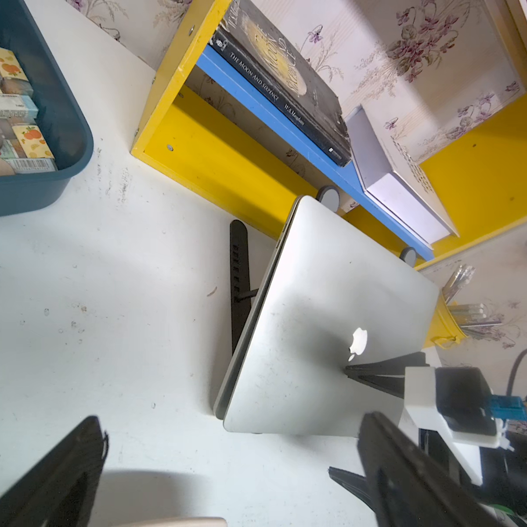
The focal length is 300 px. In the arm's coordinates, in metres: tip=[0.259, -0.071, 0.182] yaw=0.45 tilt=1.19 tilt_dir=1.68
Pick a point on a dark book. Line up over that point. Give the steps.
Dark book: pixel (248, 41)
Going straight down, the gripper lands at: (75, 453)
Error right in the image ≈ 0.028 m
Error up in the image ≈ 0.346 m
Image right, in the arm's axes = (cos(yaw), sin(yaw)) = (cos(0.45), sin(0.45)) = (0.900, 0.435)
Image up, in the arm's axes = (-sin(yaw), cos(yaw)) = (-0.435, 0.900)
Move = error right × image right + error up × image up = 0.028 × (0.900, 0.435) + 0.346 × (-0.435, 0.900) = (-0.125, 0.324) m
Target = tip + move = (0.259, -0.071) + (-0.125, 0.324) = (0.134, 0.253) m
Length of the move = √((-0.125)² + 0.324²) = 0.347 m
Lined up to begin with (within 0.02 m)? 0.347 ≥ 0.02, so no
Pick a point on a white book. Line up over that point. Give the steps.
White book: pixel (397, 187)
Going straight down, the gripper lands at: (75, 453)
Error right in the image ≈ 0.292 m
Error up in the image ≈ 0.302 m
Image right, in the arm's axes = (cos(yaw), sin(yaw)) = (cos(0.45), sin(0.45)) = (0.900, 0.435)
Image up, in the arm's axes = (-sin(yaw), cos(yaw)) = (-0.435, 0.900)
Move = error right × image right + error up × image up = 0.292 × (0.900, 0.435) + 0.302 × (-0.435, 0.900) = (0.131, 0.399) m
Target = tip + move = (0.259, -0.071) + (0.131, 0.399) = (0.390, 0.328) m
Length of the move = √(0.131² + 0.399²) = 0.420 m
Lined up to begin with (within 0.02 m)? 0.420 ≥ 0.02, so no
